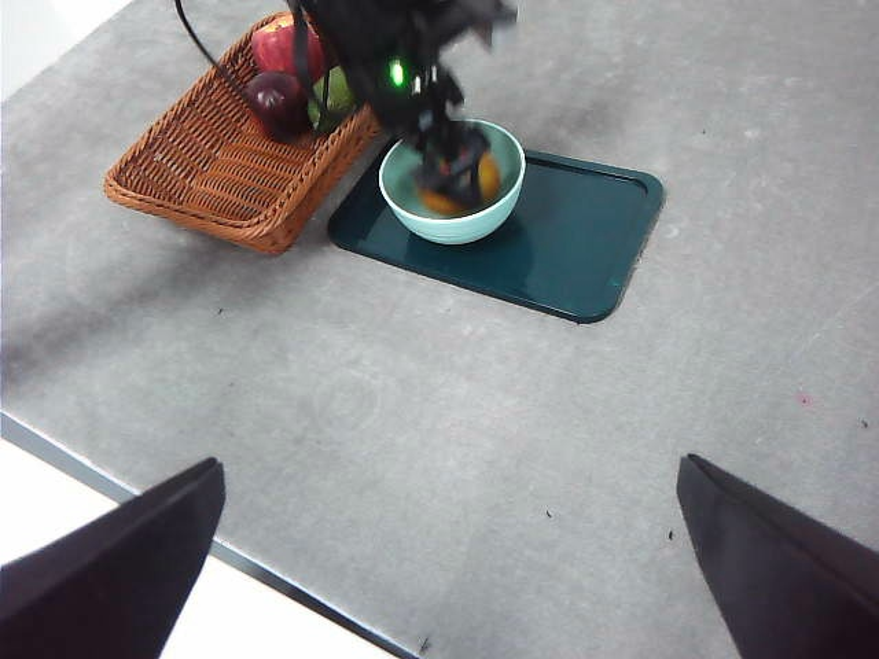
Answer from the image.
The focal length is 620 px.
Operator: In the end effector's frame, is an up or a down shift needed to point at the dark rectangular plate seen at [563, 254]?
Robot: It's down in the gripper's frame.
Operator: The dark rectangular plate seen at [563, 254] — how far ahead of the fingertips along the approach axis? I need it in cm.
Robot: The dark rectangular plate seen at [563, 254]: 39.0 centimeters.
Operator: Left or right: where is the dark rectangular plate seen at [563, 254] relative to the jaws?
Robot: Right, that's it.
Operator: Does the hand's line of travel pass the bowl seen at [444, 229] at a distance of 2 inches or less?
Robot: Yes
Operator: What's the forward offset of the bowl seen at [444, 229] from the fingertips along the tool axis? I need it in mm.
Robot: Roughly 366 millimeters ahead of the tips.
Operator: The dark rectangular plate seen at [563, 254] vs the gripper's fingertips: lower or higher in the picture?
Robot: The dark rectangular plate seen at [563, 254] is higher in the picture.
